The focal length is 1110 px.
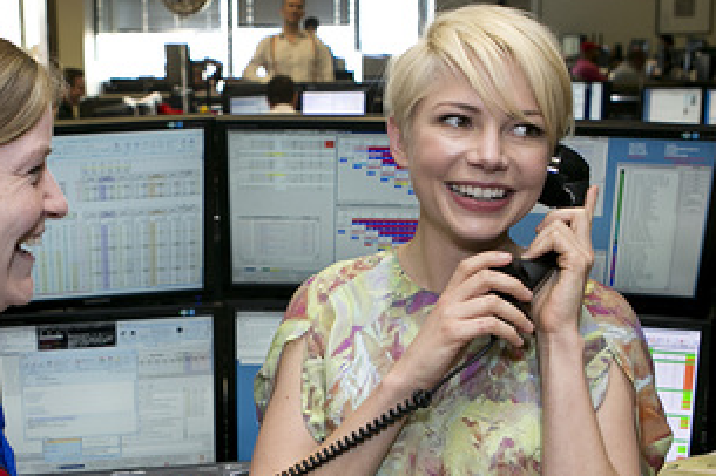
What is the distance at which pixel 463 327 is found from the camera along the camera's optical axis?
1.17 meters

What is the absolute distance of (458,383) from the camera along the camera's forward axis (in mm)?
1280

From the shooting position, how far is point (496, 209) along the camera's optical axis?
1.28 m

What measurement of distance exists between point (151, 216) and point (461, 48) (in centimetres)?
88

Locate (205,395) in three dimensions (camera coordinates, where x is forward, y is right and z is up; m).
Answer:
(1.99, -0.28, -0.29)

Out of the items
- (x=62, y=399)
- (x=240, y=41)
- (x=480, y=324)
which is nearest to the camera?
(x=480, y=324)

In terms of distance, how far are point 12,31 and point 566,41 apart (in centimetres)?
655

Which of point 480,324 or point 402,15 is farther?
point 402,15

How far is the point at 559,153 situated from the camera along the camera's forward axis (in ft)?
4.79

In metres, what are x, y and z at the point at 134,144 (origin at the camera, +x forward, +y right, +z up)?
(1.95, -0.40, 0.17)

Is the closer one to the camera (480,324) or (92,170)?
(480,324)

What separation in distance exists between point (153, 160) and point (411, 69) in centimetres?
79

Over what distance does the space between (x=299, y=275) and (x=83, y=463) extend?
1.72 ft

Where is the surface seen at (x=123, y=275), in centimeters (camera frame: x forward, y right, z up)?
(197, -43, -7)

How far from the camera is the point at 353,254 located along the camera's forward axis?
2046 millimetres

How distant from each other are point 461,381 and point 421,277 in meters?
0.14

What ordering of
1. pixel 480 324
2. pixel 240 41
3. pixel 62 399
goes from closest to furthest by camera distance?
pixel 480 324 < pixel 62 399 < pixel 240 41

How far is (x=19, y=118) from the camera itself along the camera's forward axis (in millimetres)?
965

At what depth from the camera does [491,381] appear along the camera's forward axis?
1.28 m

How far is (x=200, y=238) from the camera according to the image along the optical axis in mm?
2020

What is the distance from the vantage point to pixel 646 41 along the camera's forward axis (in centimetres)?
1592

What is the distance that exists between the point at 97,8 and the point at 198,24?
2.62 meters

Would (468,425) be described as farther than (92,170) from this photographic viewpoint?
No
